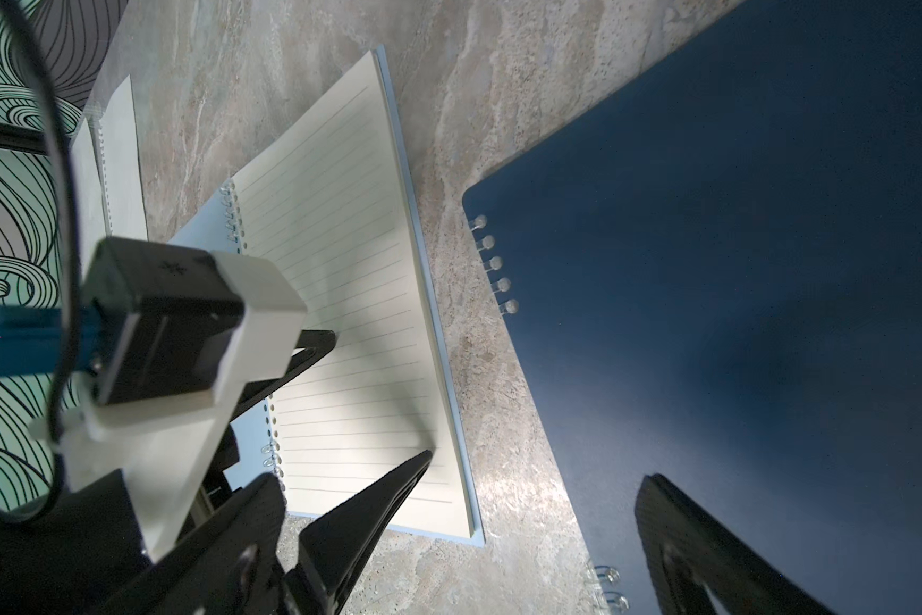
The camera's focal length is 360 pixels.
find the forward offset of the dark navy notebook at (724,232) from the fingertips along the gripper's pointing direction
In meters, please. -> Approx. 0.054 m.
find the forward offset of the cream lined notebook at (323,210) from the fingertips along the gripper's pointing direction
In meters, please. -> Approx. 0.175 m.
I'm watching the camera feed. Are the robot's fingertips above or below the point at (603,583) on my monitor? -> In the photo, the robot's fingertips are above the point at (603,583).
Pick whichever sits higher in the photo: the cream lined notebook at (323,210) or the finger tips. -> In the photo, the cream lined notebook at (323,210) appears higher than the finger tips.
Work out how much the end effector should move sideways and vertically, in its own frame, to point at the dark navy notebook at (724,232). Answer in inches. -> Go 3.6 in right and 2.0 in up.
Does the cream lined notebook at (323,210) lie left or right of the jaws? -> For the cream lined notebook at (323,210), it's left.
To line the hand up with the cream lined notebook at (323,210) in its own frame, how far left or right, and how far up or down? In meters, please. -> Shift 0.088 m left and 0.027 m up.
